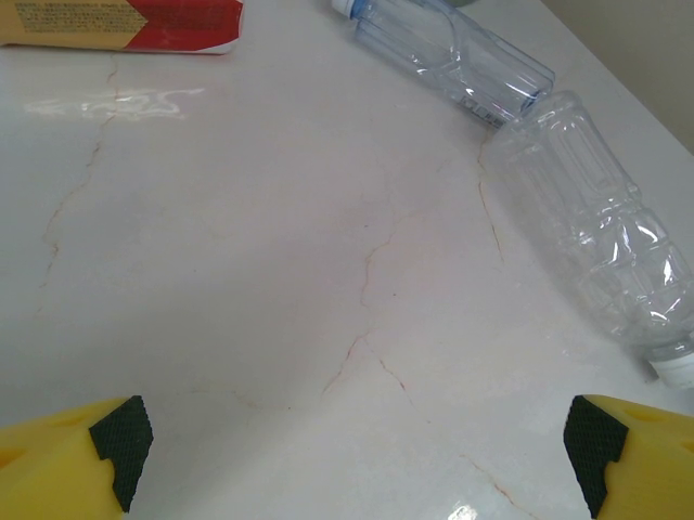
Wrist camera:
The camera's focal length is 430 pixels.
[request] Compute the depth of the white-capped bottle at (x=595, y=237) in camera coordinates. Use millimeters.
[reply] 289mm.
[request] Compute the depth of the spot at (x=255, y=329) in camera coordinates. Use millimeters.
[reply] 220mm.
[request] Compute the depth of the spot at (x=308, y=106) in camera coordinates. Use millimeters.
[reply] 301mm.
[request] Compute the depth of the spot at (x=153, y=249) in camera coordinates. Use millimeters.
[reply] 221mm.
[request] Compute the depth of the spot at (x=512, y=278) in camera coordinates. Use millimeters.
[reply] 291mm.
